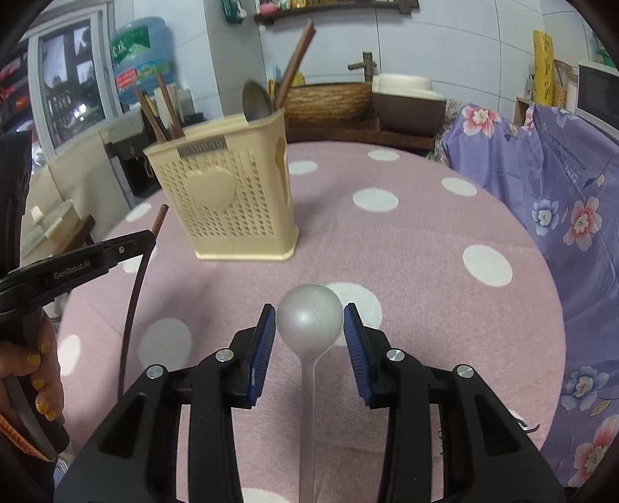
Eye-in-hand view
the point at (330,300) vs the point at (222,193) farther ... the point at (222,193)
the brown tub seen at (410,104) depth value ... 20.8 inches
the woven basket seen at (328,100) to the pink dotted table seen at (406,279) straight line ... 26.5 inches
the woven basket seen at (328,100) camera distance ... 26.1 inches
